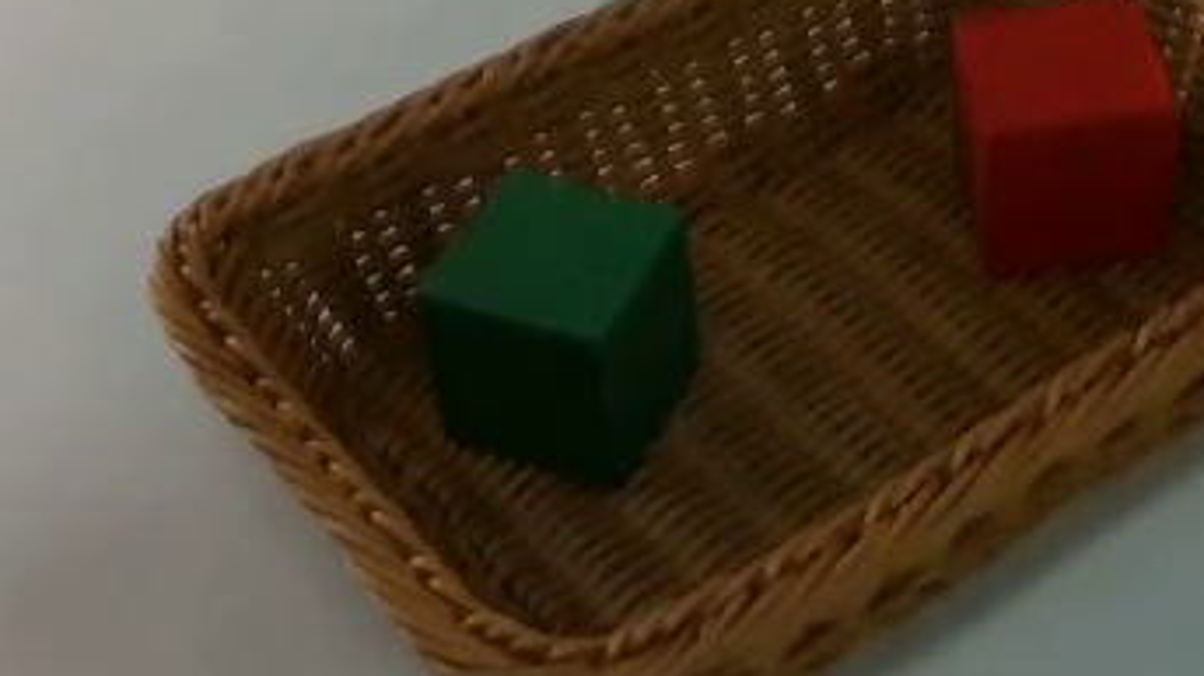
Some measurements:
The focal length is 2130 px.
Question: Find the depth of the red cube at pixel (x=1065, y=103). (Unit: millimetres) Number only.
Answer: 530

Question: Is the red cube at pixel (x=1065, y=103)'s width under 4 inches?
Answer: yes

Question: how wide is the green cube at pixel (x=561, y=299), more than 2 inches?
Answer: yes

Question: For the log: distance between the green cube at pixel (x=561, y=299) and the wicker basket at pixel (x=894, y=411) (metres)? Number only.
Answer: 0.092

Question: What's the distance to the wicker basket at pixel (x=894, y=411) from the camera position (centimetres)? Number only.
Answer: 53.3

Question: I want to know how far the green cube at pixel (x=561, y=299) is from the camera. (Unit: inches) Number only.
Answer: 19.3

